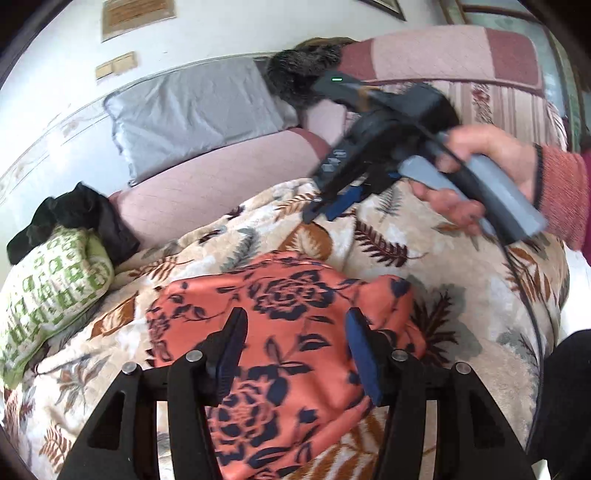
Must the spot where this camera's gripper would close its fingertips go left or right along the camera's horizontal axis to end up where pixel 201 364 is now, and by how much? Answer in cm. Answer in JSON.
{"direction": "left", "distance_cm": 3.4}

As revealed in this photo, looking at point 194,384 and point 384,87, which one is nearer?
point 194,384

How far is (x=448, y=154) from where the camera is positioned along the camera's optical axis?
0.398 feet

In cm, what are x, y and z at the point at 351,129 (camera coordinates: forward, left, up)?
(14.0, -4.0, 8.8)

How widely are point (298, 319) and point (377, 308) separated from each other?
0.214ft

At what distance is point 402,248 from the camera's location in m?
0.339

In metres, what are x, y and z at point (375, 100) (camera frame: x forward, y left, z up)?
(0.130, -0.059, 0.113)

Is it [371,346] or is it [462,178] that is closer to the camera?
[371,346]

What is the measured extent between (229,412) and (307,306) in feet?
0.366

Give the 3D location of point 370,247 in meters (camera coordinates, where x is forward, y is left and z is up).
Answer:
(0.366, -0.127, 0.011)

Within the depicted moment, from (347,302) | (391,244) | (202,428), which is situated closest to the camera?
(202,428)

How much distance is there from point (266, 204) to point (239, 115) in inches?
13.95

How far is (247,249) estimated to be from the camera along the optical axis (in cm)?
43.9

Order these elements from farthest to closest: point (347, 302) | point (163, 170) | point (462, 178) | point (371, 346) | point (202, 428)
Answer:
point (163, 170), point (347, 302), point (462, 178), point (371, 346), point (202, 428)

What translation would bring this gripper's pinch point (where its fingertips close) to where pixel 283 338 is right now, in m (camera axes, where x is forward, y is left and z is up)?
(0.036, 0.008, -0.031)

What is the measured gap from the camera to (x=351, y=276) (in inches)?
12.50

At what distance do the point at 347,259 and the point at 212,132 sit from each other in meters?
0.589

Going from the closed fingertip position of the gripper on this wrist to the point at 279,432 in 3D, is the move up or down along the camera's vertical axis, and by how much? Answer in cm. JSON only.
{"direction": "down", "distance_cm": 7.7}

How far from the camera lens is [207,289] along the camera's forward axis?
0.865ft

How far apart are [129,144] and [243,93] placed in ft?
1.396

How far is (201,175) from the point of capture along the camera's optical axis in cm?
55.5

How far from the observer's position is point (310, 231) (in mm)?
450

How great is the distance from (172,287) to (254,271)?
116 millimetres

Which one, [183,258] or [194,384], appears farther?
[183,258]

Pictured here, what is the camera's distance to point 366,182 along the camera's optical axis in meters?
0.225

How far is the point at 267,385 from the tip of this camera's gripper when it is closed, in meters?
0.057

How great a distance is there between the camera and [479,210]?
117 mm
